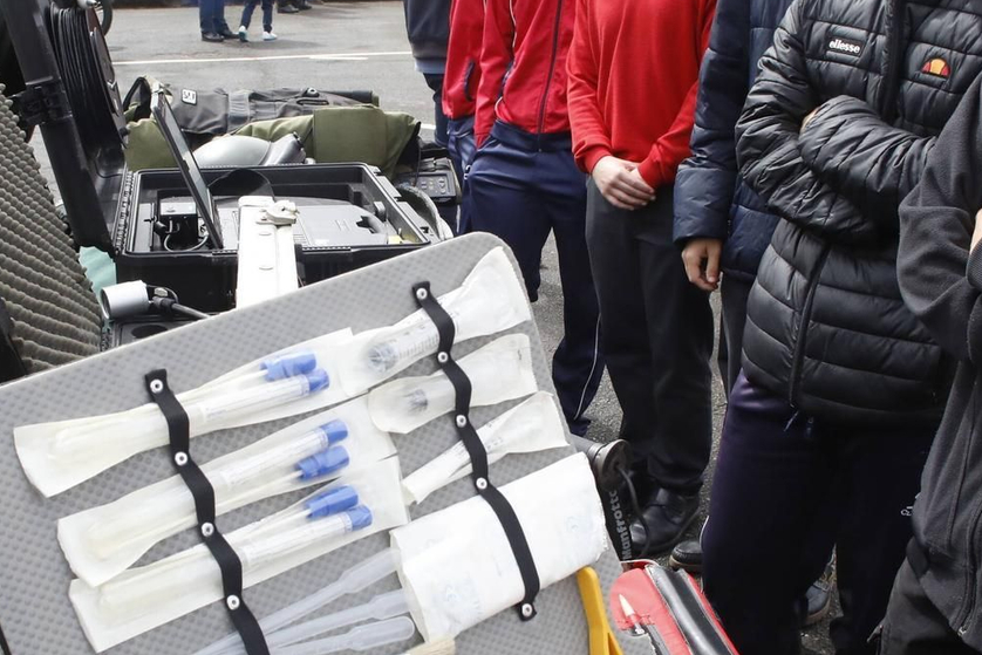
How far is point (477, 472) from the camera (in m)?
1.163
